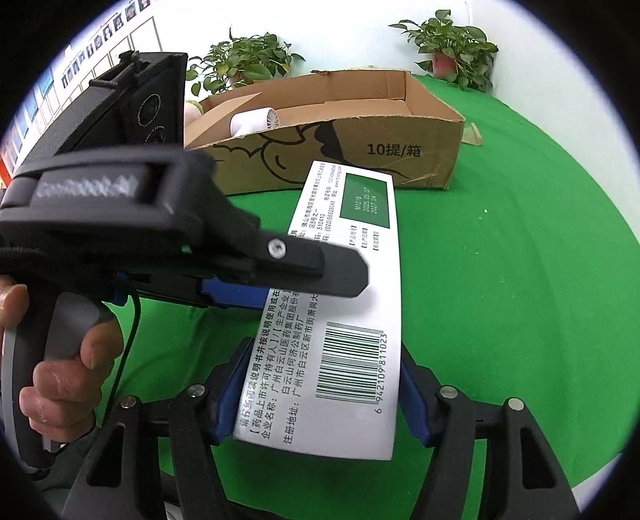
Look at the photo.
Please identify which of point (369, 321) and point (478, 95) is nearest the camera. point (369, 321)
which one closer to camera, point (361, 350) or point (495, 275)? point (361, 350)
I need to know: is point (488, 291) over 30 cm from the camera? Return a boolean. False
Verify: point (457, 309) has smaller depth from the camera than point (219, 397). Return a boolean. False
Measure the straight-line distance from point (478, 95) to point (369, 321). Somewhere around 94.7 cm.
